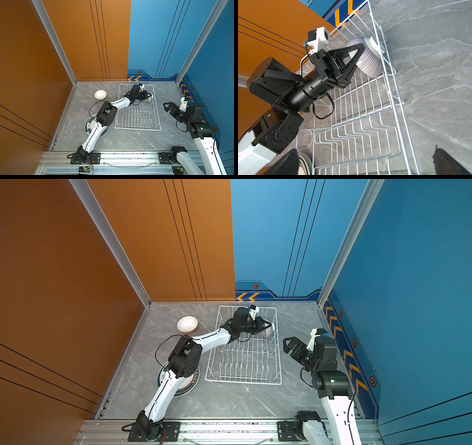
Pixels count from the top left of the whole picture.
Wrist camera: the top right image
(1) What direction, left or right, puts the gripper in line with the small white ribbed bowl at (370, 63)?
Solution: right
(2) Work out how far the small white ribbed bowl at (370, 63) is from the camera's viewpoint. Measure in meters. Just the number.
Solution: 0.331
